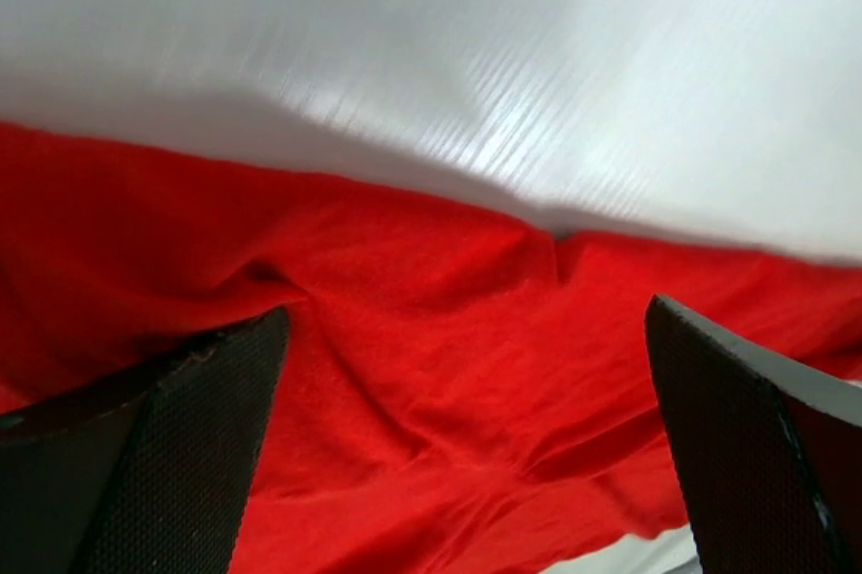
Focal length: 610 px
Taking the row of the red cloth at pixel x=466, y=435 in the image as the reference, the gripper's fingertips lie above it.
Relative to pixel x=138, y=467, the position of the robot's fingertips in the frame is higher.
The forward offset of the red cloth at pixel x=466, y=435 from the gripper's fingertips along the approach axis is 0.6 centimeters.
